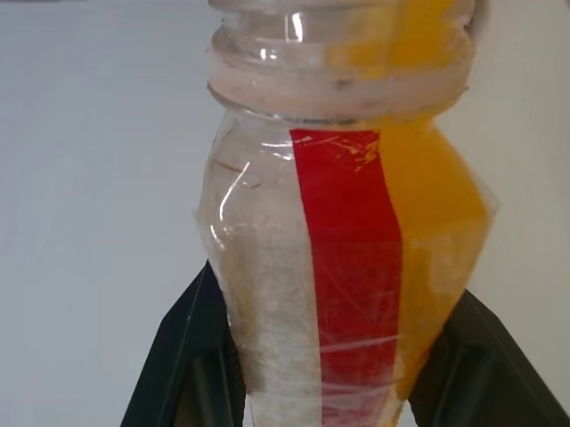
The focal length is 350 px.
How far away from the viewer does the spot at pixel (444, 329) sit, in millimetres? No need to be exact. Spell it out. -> Sixty-four millimetres
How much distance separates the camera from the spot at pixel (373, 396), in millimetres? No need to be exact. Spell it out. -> Sixty-nine millimetres
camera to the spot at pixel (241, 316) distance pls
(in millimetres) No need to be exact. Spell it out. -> Sixty-six millimetres
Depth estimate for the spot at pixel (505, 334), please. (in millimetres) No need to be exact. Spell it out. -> Sixty-eight millimetres
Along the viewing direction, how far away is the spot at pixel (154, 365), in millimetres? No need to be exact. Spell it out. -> Fifty-nine millimetres
